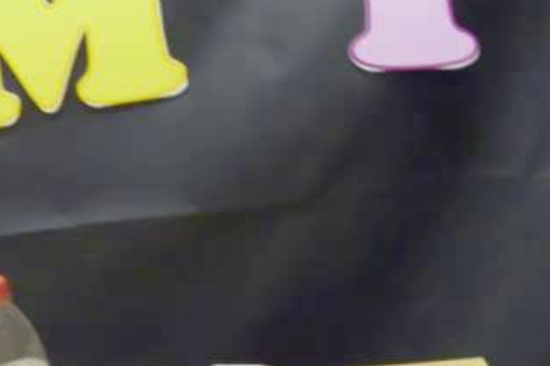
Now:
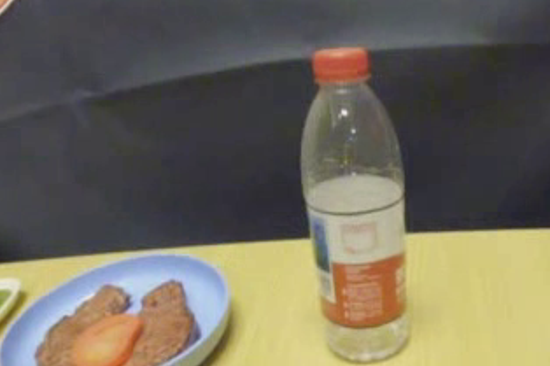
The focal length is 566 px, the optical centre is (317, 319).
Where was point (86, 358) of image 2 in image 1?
out of view
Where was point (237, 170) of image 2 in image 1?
hidden
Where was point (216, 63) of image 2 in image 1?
out of view
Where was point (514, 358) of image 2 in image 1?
out of view
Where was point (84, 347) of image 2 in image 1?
out of view
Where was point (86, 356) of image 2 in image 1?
out of view
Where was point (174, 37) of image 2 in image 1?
out of view
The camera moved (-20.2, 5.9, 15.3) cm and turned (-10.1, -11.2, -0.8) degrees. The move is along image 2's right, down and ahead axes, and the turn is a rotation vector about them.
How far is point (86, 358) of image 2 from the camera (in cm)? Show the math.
Same point in image 1: out of view, so can't triangulate
Depth ≈ 41.4 cm
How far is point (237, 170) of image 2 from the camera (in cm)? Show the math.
Same point in image 1: hidden, so can't triangulate
Depth ≈ 66.3 cm
